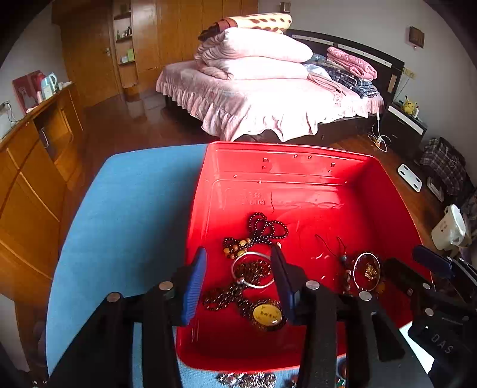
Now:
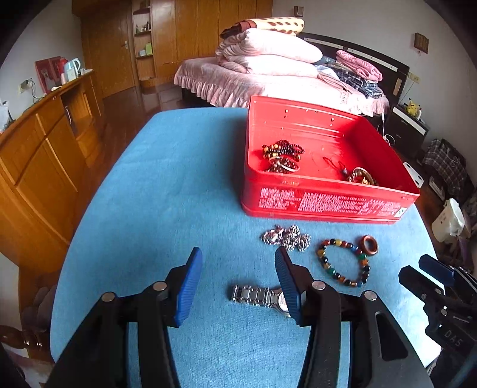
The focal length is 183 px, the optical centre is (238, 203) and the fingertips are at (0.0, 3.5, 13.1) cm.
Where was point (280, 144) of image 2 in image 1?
[252, 226]
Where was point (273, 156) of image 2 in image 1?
[239, 256]
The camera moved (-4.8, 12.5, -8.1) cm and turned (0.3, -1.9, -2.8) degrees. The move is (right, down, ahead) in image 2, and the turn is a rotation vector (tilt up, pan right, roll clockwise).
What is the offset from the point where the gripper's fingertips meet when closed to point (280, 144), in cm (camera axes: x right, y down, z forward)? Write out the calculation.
In image 1: (252, 226)
Lens distortion: small
Corrected for the turn = (252, 226) rotated by (-0.3, 1.9, 2.8) degrees = (257, 228)
Parallax in y = 228 - 144 = 84 px
Pixels from centre = 228 - 203 = 25 px
Depth = (focal length × move down - pixels from centre × move ahead) / parallax = (183 × 12.5 - 25 × (-8.1)) / 84 = (2287.5 - (-202.5)) / 84 = 2490 / 84 = 29.6 cm
Right of the camera ≈ 7.1 cm
Down from the camera ≈ -10.1 cm
Offset = (right, down, depth) - fingertips = (7.1, -10.1, 29.6) - (0.0, 3.5, 13.1) = (7.1, -13.6, 16.5) cm
Between the fingers? no
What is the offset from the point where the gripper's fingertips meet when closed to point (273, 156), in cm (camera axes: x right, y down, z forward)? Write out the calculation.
In image 1: (239, 256)
Lens distortion: small
Corrected for the turn = (239, 256) rotated by (-0.3, 1.9, 2.8) degrees = (242, 257)
Parallax in y = 257 - 156 = 101 px
Pixels from centre = 257 - 203 = 54 px
Depth = (focal length × move down - pixels from centre × move ahead) / parallax = (183 × 12.5 - 54 × (-8.1)) / 101 = (2287.5 - (-437.4)) / 101 = 2724.9 / 101 = 27.0 cm
Right of the camera ≈ 5.3 cm
Down from the camera ≈ -7.2 cm
Offset = (right, down, depth) - fingertips = (5.3, -7.2, 27.0) - (0.0, 3.5, 13.1) = (5.3, -10.7, 13.9) cm
Between the fingers? no
